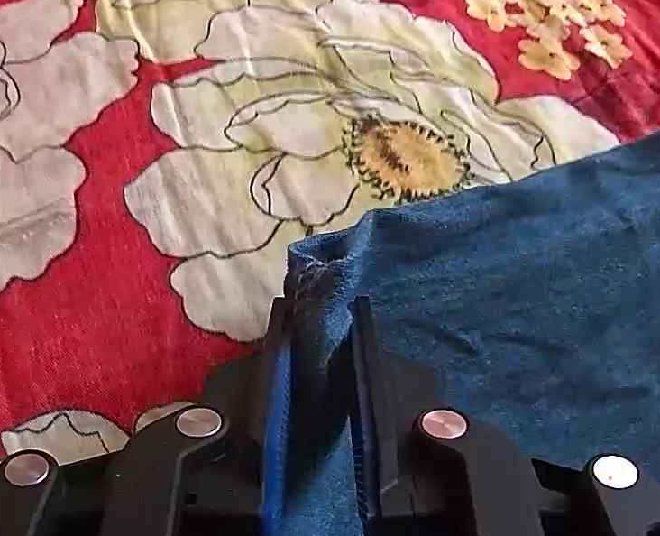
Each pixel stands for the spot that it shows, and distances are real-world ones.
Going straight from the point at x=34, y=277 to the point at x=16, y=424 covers 44 millimetres.
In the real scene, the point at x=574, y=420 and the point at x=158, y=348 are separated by 110 millimetres, point to point.
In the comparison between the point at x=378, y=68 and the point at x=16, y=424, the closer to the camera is the point at x=16, y=424.
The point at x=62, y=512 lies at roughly 66 millimetres from the camera.
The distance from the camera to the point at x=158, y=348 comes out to 147 millimetres.
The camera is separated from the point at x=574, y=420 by 125 millimetres.
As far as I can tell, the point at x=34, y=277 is 150 millimetres from the camera.
